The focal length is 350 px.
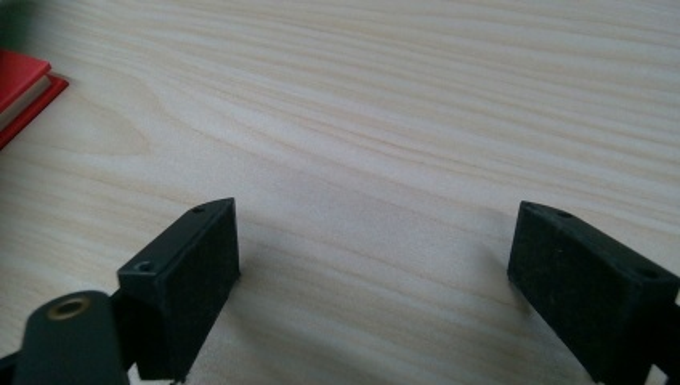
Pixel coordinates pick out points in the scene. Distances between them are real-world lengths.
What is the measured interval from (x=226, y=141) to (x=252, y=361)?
73 mm

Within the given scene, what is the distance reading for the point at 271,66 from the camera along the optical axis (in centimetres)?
14.3

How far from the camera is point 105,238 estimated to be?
0.350 ft

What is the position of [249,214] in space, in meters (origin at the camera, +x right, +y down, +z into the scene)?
(-0.029, 0.007, 0.111)

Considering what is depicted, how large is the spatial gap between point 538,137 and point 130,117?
15.0 cm

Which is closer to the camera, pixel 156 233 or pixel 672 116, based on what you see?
pixel 156 233

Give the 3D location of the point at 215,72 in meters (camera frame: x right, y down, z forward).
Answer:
(-0.050, -0.049, 0.142)

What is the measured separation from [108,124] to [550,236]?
14.6 centimetres

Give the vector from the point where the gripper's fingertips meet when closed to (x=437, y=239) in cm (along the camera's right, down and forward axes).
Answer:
(2.1, 0.8, -0.6)

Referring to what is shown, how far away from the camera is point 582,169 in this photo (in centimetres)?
11.8

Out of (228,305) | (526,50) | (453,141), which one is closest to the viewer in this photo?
(228,305)

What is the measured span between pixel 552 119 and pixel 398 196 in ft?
0.225

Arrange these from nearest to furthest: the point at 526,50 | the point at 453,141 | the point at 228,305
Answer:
the point at 228,305
the point at 453,141
the point at 526,50

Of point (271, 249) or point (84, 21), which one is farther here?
point (84, 21)

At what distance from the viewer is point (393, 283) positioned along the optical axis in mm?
100

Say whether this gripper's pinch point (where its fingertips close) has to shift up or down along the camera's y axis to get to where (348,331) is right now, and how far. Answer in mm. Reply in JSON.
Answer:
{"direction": "down", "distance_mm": 31}

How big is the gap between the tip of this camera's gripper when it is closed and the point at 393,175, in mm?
16

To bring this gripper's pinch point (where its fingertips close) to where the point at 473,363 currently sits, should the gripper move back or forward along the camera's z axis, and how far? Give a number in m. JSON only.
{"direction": "back", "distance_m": 0.023}

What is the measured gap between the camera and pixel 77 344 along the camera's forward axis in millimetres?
47

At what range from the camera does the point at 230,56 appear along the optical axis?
14.6cm

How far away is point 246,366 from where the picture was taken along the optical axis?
89mm

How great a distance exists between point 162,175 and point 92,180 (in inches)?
0.93

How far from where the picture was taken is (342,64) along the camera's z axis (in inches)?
5.65

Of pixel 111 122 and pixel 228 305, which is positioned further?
pixel 111 122

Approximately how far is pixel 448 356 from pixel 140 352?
0.071 meters

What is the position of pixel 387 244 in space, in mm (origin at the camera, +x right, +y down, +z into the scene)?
(14, 16, 105)

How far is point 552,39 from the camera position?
0.497 ft
